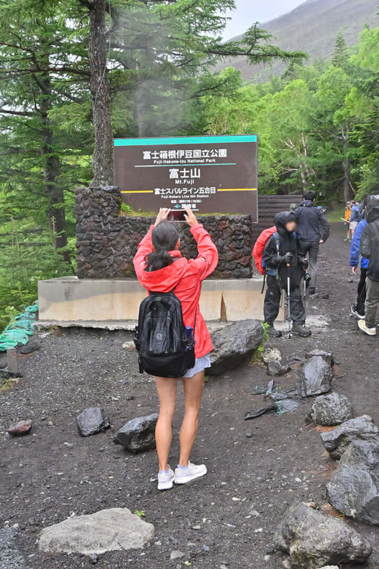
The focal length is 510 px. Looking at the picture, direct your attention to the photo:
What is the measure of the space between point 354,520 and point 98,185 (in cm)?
971

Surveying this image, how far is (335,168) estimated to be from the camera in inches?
1891

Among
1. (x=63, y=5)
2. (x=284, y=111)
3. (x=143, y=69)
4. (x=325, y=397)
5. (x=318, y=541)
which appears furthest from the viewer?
(x=284, y=111)

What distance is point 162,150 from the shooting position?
32.4ft

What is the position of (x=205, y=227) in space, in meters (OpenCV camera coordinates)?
(0.31, -1.09, 9.68)

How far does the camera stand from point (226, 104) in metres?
32.1

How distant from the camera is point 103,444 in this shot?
17.9ft

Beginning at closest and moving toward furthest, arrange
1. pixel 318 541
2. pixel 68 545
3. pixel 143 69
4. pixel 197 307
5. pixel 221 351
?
pixel 318 541 → pixel 68 545 → pixel 197 307 → pixel 221 351 → pixel 143 69

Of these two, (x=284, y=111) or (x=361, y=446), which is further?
(x=284, y=111)

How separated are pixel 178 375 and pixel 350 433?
1.52 metres

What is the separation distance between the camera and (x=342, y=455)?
13.2ft

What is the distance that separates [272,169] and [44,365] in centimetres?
3707

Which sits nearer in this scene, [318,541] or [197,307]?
[318,541]

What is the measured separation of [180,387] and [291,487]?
3217mm

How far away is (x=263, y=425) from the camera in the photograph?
5.40 metres

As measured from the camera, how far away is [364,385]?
6.01m

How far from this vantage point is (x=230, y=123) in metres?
30.9

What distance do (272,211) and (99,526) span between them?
1154 centimetres

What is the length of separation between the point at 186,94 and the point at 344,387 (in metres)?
15.5

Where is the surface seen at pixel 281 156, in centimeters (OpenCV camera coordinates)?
(919, -1279, 5128)

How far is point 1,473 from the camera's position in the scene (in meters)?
4.89

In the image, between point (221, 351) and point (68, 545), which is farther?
point (221, 351)

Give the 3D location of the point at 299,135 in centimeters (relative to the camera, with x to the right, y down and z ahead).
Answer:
(1058, -1440, 4931)
